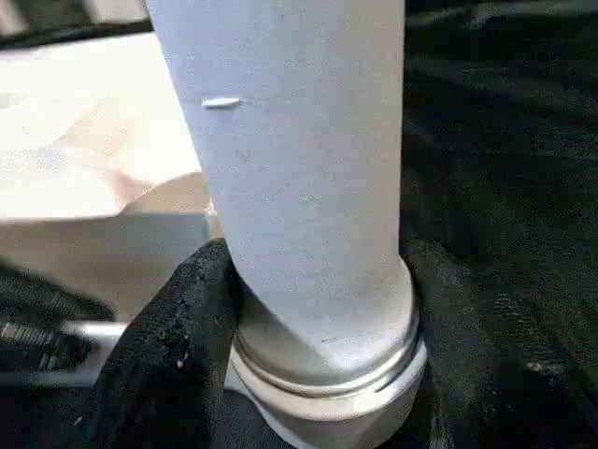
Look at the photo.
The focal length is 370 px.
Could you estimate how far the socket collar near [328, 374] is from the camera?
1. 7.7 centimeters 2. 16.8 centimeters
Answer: 1
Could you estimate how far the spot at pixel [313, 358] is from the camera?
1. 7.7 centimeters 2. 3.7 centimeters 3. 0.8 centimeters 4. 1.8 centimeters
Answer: 1
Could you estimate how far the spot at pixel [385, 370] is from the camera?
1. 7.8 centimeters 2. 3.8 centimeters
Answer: 1
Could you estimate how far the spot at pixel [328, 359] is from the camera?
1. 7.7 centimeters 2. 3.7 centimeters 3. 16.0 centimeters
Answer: 1
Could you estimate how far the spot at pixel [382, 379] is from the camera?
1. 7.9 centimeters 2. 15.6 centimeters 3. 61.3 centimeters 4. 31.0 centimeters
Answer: 1
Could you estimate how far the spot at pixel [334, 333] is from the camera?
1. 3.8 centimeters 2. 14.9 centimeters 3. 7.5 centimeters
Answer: 3
